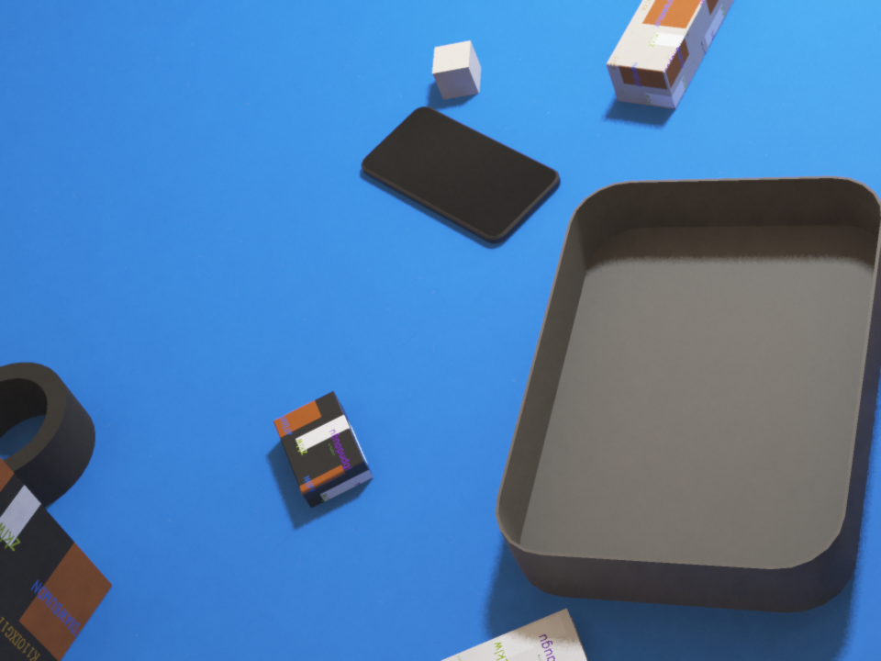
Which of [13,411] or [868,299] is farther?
[13,411]

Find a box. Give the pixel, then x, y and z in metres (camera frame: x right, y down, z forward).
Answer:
(322, 449), at (-0.081, 0.082, 1.224)

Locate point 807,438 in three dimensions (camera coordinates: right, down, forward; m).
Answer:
(0.234, 0.069, 1.131)

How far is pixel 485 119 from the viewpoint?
1408 mm

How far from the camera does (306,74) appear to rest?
151.0cm

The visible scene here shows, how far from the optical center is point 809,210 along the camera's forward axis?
4.018 feet

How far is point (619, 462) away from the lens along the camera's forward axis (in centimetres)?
116.4

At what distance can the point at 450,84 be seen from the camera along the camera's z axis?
4.671 feet

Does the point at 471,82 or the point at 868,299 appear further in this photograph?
the point at 471,82

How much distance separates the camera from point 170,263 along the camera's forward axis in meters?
1.418

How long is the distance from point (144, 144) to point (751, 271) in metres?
0.564

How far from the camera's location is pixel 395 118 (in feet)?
4.731

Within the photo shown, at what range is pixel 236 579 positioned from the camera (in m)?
1.205

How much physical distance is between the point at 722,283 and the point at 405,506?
0.269 metres

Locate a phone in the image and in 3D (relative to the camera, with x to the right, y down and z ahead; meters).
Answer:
(461, 173), at (0.016, -0.121, 1.367)

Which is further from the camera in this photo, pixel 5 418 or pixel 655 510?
pixel 5 418

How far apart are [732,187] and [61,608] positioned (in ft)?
1.772

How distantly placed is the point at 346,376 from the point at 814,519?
365mm

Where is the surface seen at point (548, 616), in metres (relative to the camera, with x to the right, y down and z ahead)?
(0.067, 0.177, 1.098)
